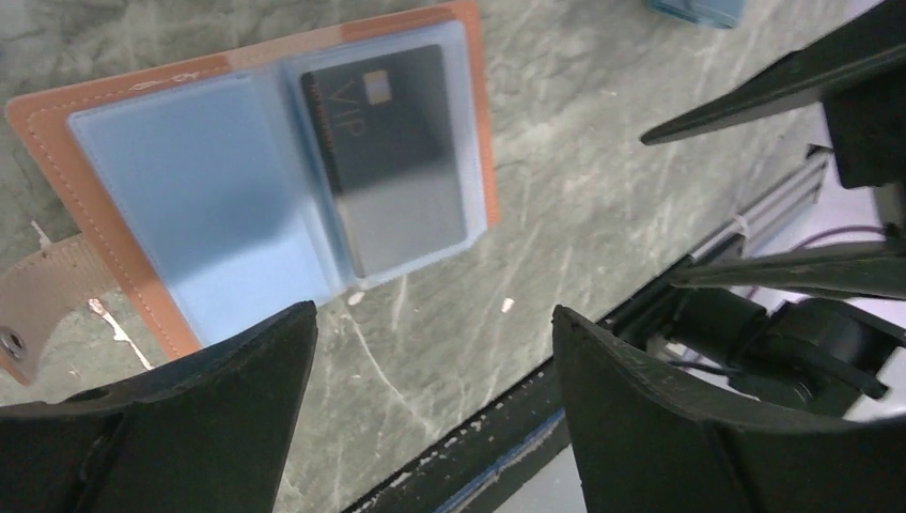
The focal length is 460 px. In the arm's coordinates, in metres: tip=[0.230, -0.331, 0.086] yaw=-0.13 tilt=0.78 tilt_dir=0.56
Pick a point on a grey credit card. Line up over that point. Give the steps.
Grey credit card: pixel (375, 98)
Spot straight below the gripper: (352, 255)
Gap right in the image ≈ 0.011 m
Gap up in the image ≈ 0.061 m
Image right, in the arm's axes = (cos(yaw), sin(yaw)) = (cos(-0.13), sin(-0.13)) = (0.992, -0.130)
Image up, in the arm's axes = (-sin(yaw), cos(yaw)) = (0.130, 0.992)
Move = gap right × image right + gap up × image up = 0.011 × (0.992, -0.130) + 0.061 × (0.130, 0.992) = (0.019, 0.059) m
New position = tip + move = (0.230, -0.331) + (0.019, 0.059) = (0.249, -0.272) m
Length of the move = √(0.019² + 0.059²) = 0.062 m
Already lined up (within 0.02 m)? 0.062 ≥ 0.02, so no
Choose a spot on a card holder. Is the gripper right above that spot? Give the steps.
Card holder: pixel (287, 171)
Spot straight below the gripper: (352, 255)
Gap right in the image ≈ -0.021 m
Gap up in the image ≈ 0.037 m
Image right, in the arm's axes = (cos(yaw), sin(yaw)) = (cos(-0.13), sin(-0.13)) = (0.992, -0.130)
Image up, in the arm's axes = (-sin(yaw), cos(yaw)) = (0.130, 0.992)
Move = gap right × image right + gap up × image up = -0.021 × (0.992, -0.130) + 0.037 × (0.130, 0.992) = (-0.016, 0.039) m
New position = tip + move = (0.230, -0.331) + (-0.016, 0.039) = (0.214, -0.292) m
Length of the move = √((-0.016)² + 0.039²) = 0.042 m
Lined up (within 0.02 m)? 0.042 ≥ 0.02, so no
